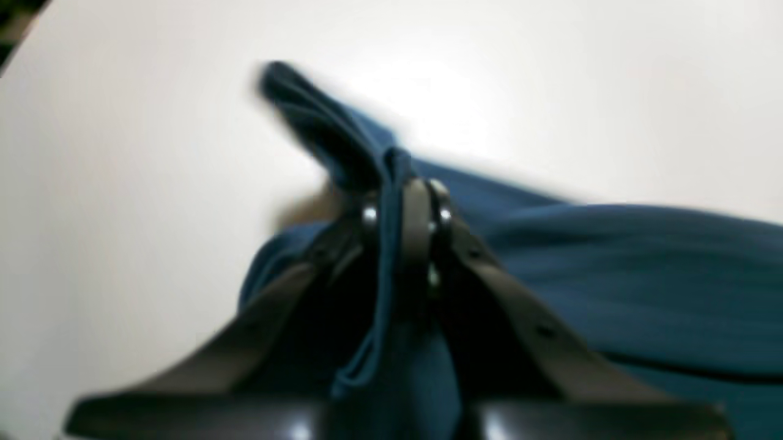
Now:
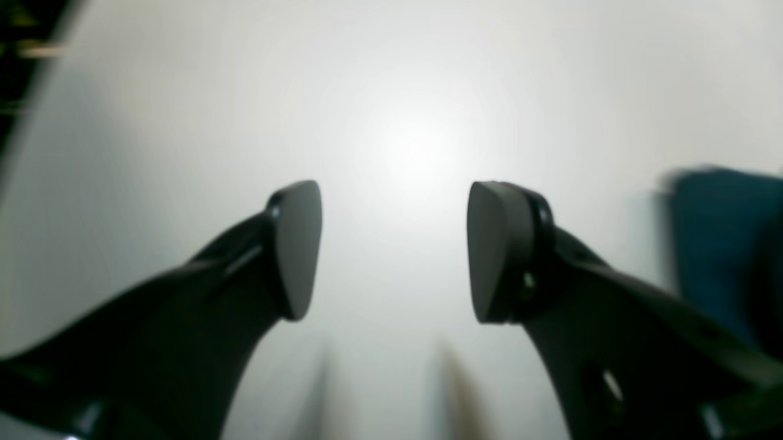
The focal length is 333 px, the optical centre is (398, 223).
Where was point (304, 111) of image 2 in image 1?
[255, 116]
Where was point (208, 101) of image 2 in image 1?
[148, 96]
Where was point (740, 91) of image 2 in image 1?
[693, 131]
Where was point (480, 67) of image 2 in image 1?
[445, 86]
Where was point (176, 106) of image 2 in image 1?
[110, 99]
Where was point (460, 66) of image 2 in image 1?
[425, 83]
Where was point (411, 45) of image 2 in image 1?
[376, 56]
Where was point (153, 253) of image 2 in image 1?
[63, 265]
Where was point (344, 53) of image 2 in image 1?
[304, 58]
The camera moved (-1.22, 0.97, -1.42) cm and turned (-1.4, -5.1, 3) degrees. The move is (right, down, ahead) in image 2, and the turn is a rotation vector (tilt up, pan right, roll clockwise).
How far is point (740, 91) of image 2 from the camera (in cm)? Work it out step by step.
In image 1: (693, 131)
Lens distortion: too large to triangulate
Depth: about 22.7 cm
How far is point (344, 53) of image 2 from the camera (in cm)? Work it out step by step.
In image 1: (304, 58)
Lens distortion: small
Without the rotation = (304, 58) rotated by (1.4, 5.1, -3) degrees = (326, 56)
Shift in x = 326 - 344 = -18 px
Pixels from centre = 326 - 398 = -72 px
Depth = (focal length * move right - pixels from centre * move ahead) / shift = (333 * (-1.22) - (-72) * (-1.42)) / (-18) = (-406.26 - 102.24) / (-18) = -508.5 / (-18) = 28.2 cm
